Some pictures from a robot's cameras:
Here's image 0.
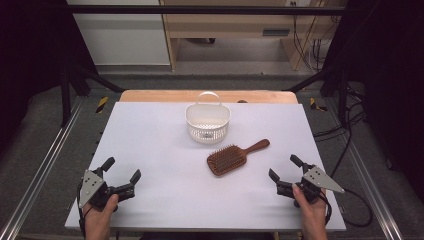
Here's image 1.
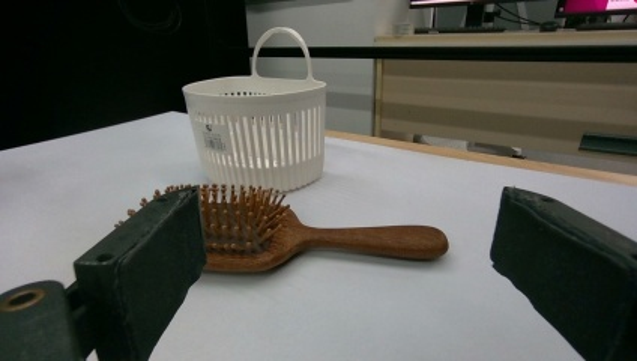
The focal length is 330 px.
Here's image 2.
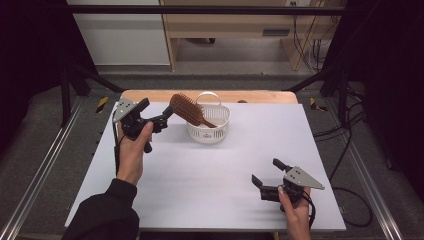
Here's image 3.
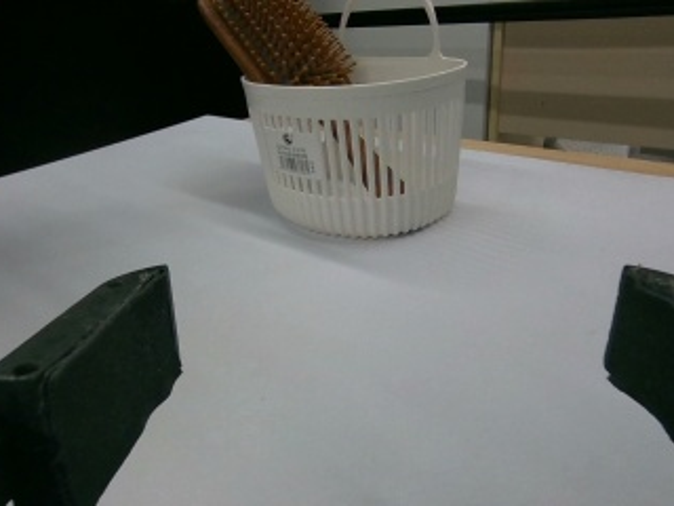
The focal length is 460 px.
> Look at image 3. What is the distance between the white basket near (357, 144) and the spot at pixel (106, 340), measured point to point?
8.9 in.
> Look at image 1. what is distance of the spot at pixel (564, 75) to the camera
44.0 in.
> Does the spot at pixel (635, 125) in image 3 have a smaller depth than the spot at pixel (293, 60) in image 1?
Yes.
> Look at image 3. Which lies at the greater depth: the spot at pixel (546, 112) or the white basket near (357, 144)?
The spot at pixel (546, 112).
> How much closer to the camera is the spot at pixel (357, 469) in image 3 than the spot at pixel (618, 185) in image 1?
6.3 in.
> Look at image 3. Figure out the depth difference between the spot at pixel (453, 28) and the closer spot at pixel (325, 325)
45.9 in.
